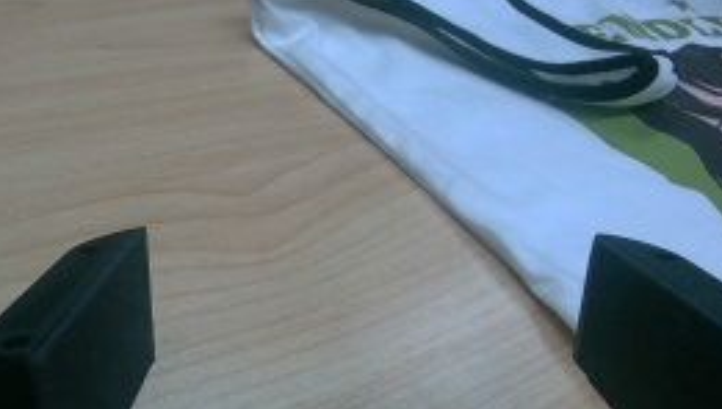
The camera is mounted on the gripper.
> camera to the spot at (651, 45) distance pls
30.8 cm.
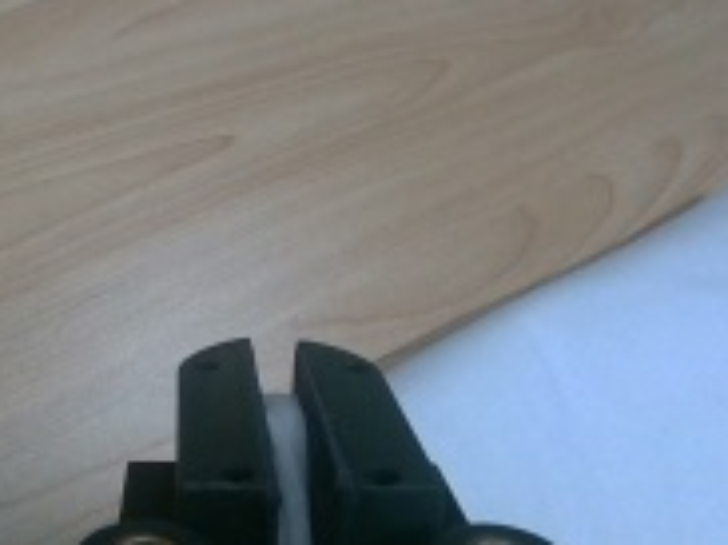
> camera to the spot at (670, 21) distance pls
40.0 cm.
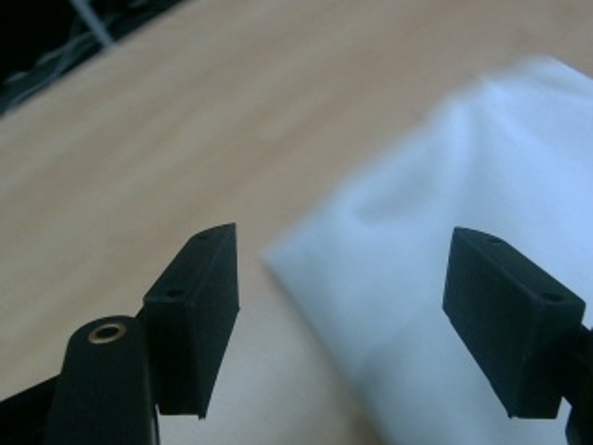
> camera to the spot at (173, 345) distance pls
7.0 cm.
